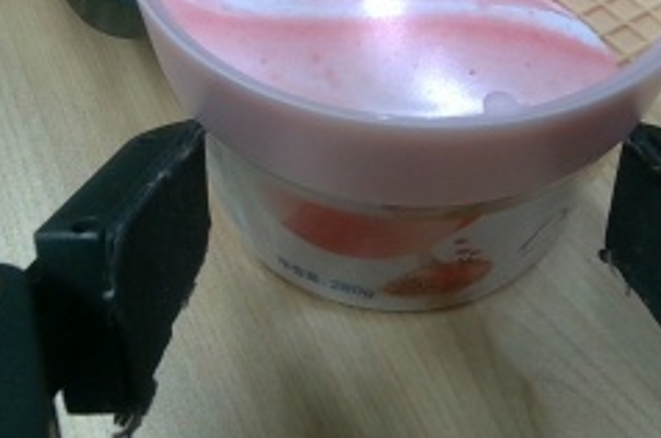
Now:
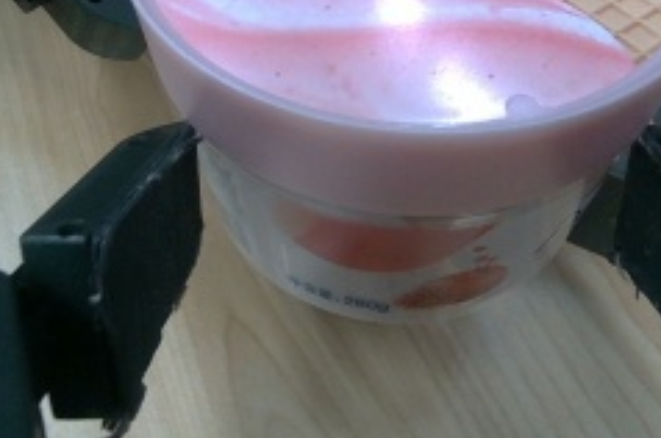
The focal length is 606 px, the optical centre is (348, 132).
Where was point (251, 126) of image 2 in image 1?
moved
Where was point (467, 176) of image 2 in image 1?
moved
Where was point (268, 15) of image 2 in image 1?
moved
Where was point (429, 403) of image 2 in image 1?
out of view
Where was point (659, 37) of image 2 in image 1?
moved
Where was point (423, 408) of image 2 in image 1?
out of view
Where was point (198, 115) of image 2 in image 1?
moved
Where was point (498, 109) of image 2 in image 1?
moved
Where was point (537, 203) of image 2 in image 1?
on the gripper
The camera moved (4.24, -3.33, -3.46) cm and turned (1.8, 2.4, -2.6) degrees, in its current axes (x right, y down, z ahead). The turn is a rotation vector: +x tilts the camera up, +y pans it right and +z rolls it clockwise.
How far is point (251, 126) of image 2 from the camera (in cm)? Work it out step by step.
In image 1: it moved, so can't triangulate
Depth: about 7.4 cm
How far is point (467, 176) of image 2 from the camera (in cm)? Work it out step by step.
In image 1: it moved, so can't triangulate
Depth: about 7.0 cm
